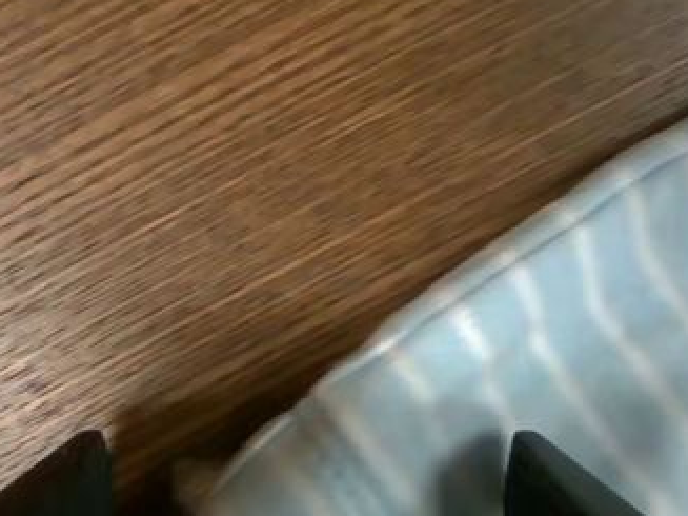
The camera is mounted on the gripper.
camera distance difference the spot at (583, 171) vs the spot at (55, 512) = 1.2 inches
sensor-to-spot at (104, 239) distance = 3.9 inches
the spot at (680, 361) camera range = 4.2 inches
